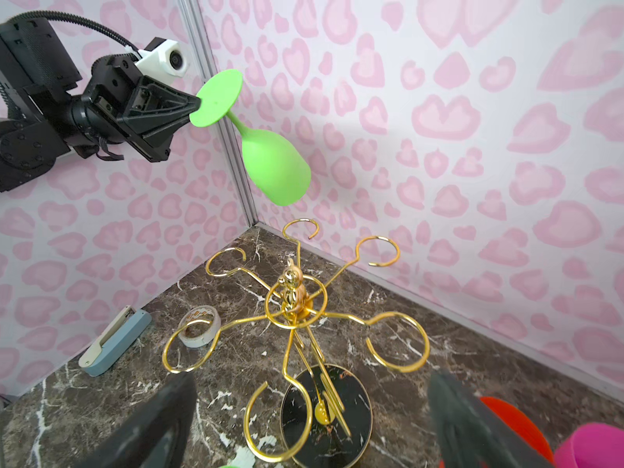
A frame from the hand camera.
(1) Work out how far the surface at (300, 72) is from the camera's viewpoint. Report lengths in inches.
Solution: 21.6in.
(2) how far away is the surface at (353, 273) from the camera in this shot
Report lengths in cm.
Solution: 69.5cm.
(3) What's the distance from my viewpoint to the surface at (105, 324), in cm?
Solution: 70.5cm.
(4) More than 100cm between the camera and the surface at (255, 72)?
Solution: No.
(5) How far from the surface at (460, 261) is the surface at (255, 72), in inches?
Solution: 23.8in.
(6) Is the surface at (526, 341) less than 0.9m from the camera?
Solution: Yes.
